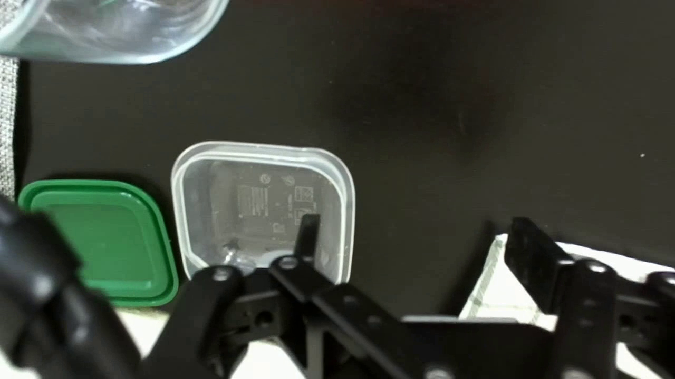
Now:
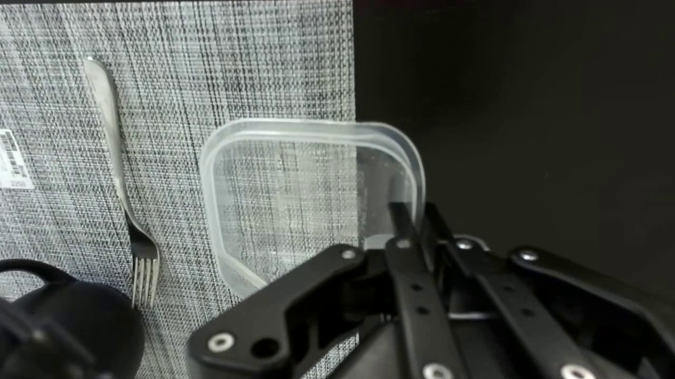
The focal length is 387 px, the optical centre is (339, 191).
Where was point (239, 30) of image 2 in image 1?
out of view
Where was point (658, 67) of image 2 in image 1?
out of view
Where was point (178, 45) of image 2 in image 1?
out of view
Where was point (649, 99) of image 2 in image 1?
out of view
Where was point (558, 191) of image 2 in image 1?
out of view
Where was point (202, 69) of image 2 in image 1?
out of view
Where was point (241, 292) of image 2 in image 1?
out of view
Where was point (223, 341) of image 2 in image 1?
on the gripper
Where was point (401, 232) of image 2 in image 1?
on the gripper
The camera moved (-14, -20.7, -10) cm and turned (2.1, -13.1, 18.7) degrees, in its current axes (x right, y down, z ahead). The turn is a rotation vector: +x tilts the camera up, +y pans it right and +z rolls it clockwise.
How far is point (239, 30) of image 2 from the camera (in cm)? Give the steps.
Match in image 1: out of view, so can't triangulate
Estimated depth ≈ 20.5 cm
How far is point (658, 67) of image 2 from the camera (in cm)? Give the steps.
Match in image 1: out of view, so can't triangulate
Estimated depth ≈ 18.1 cm
